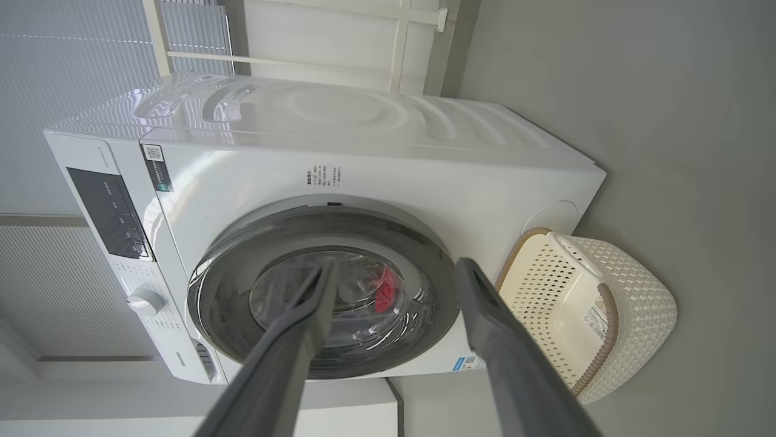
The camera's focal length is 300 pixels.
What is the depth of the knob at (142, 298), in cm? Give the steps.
True size ≈ 5.4 cm
Endpoints: (134, 291), (158, 313)
Apparent size = √((158 - 134)² + (313 - 291)²) = 33 px
Depth = focal length · true size / apparent size = 300 · 5.4 / 33 = 49.1 cm
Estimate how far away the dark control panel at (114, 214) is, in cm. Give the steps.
True size ≈ 14.5 cm
Endpoints: (93, 171), (135, 258)
Apparent size = √((135 - 93)² + (258 - 171)²) = 97 px
Depth = focal length · true size / apparent size = 300 · 14.5 / 97 = 44.8 cm
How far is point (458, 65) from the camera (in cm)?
108.3
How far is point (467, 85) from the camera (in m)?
1.076
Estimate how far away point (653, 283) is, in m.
0.401
